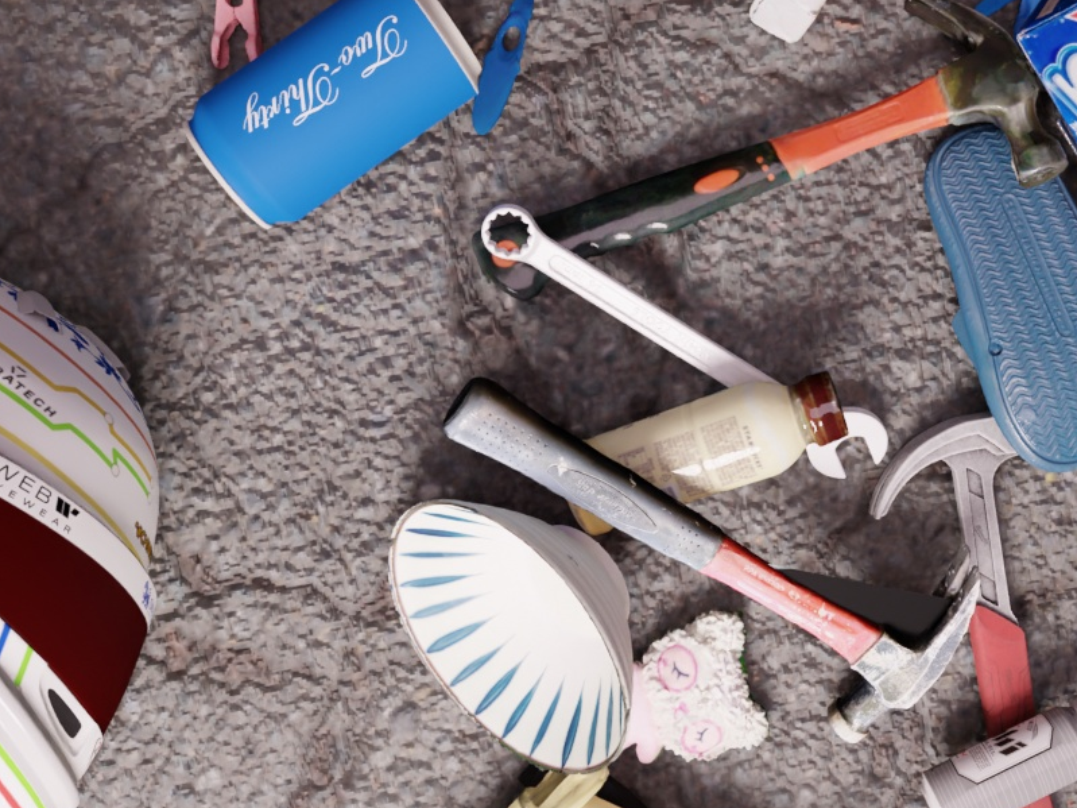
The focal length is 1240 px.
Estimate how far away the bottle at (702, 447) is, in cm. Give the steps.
Endpoints: (599, 451), (829, 374)
Physical span ≈ 13.9 cm
Span in pixels = √((829 − 599)² + (451 − 374)²) = 243 px
Depth = focal length × physical span ÷ span in pixels = 1240 × 13.9 ÷ 243 = 70.9 cm
